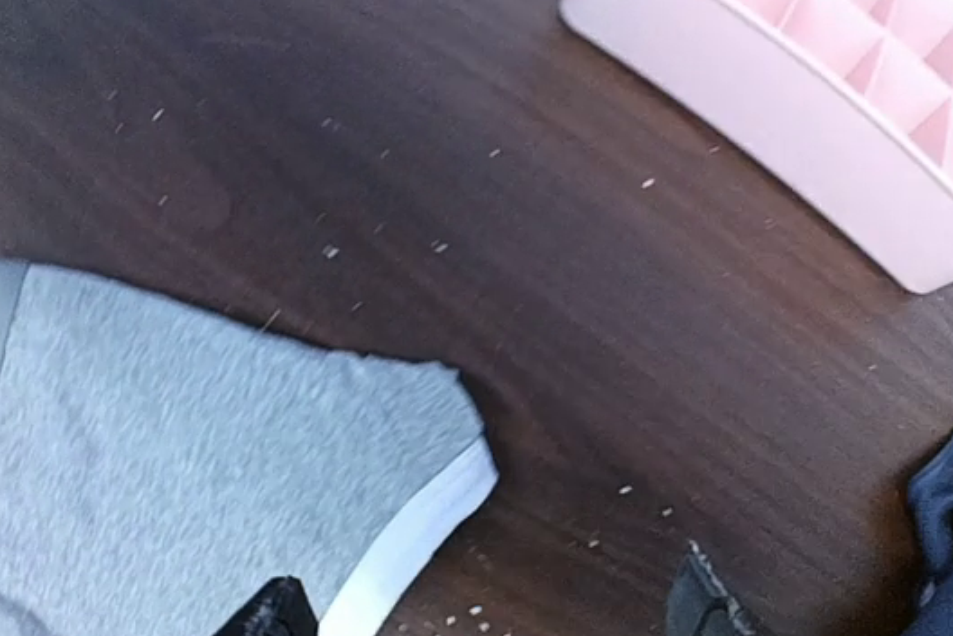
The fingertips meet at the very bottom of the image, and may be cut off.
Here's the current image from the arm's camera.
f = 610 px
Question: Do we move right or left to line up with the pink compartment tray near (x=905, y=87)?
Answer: right

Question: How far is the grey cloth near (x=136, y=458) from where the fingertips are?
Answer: approx. 0.177 metres

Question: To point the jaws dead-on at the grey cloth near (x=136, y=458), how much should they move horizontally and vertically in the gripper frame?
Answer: left by 0.136 metres, down by 0.057 metres

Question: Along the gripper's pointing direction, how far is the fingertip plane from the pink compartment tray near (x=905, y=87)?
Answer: approx. 0.272 metres

